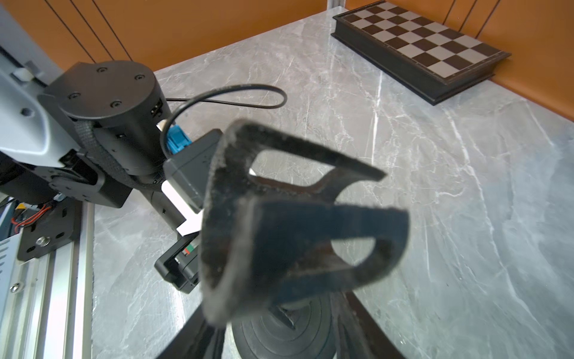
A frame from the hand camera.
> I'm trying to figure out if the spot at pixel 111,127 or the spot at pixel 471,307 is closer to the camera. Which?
the spot at pixel 111,127
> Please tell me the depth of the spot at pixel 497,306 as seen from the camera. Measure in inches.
7.8 inches
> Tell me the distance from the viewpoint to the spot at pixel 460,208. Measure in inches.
10.0 inches
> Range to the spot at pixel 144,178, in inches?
6.7 inches
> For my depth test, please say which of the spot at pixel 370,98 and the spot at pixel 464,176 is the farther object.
the spot at pixel 370,98
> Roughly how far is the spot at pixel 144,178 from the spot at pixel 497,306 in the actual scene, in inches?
13.8 inches
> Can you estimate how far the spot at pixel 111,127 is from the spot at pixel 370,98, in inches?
15.3 inches
